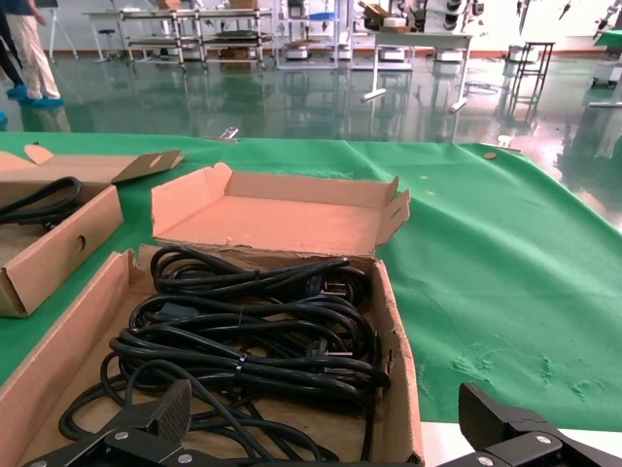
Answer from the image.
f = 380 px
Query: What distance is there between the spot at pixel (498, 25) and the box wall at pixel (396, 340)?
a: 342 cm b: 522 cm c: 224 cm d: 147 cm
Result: b
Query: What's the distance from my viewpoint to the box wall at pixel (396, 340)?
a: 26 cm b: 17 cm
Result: a
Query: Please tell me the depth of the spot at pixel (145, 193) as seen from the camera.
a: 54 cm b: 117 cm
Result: a
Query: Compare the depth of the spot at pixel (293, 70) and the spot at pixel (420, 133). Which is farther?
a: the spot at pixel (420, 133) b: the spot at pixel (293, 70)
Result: b
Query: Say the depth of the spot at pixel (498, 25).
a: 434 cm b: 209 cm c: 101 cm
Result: a
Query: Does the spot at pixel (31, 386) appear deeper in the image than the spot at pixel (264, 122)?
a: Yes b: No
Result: b
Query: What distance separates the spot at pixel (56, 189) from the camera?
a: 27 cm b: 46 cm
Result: b
